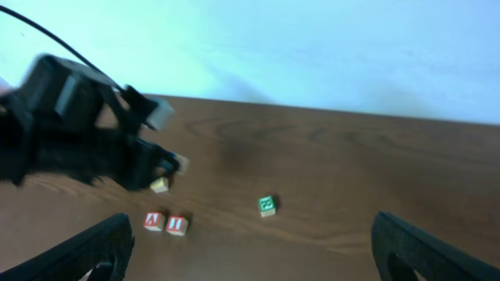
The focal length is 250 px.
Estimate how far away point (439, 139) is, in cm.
58.0
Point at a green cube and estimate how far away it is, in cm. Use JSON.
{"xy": [266, 202], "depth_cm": 51.9}
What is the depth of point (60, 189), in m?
0.64
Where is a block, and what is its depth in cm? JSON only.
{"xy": [155, 218], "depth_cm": 52.9}
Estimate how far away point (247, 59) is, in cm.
64.8
